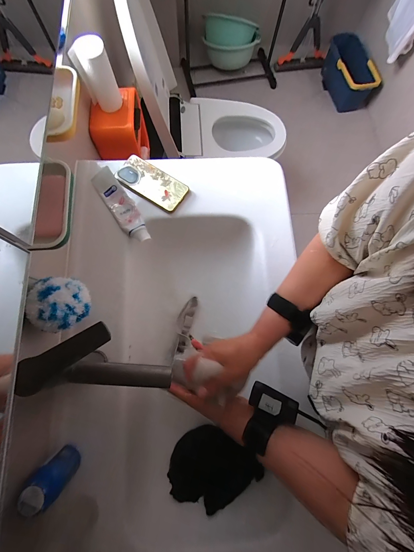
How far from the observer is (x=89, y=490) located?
0.408 meters

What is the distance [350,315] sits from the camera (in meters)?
0.260

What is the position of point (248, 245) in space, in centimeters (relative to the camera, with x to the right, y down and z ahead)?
(9.5, -6.9, 56.2)

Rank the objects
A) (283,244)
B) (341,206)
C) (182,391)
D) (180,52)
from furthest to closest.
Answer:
(180,52) → (283,244) → (182,391) → (341,206)

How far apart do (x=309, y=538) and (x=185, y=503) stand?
21.8 cm

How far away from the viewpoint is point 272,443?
13.67 inches

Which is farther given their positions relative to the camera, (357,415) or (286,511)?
(286,511)

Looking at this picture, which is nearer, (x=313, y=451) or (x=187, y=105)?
(x=313, y=451)

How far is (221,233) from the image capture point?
0.562m

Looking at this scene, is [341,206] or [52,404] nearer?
[341,206]

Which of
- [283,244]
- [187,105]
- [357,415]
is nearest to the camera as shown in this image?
[357,415]

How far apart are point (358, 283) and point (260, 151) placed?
1.118 metres

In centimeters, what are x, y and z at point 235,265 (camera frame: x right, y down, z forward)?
(6.6, -2.4, 58.2)

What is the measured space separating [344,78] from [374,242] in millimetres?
1967

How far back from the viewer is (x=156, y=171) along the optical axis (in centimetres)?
56.6

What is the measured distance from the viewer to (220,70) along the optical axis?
172.5 centimetres

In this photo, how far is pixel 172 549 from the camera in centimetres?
40.2

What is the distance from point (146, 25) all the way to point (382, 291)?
1.122 metres

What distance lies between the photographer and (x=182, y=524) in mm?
431

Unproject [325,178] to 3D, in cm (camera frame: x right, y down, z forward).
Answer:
(77.7, -64.0, 162.2)

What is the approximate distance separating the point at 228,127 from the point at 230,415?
1.264 metres

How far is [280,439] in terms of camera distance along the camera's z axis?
0.346 meters

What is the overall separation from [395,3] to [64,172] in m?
2.136
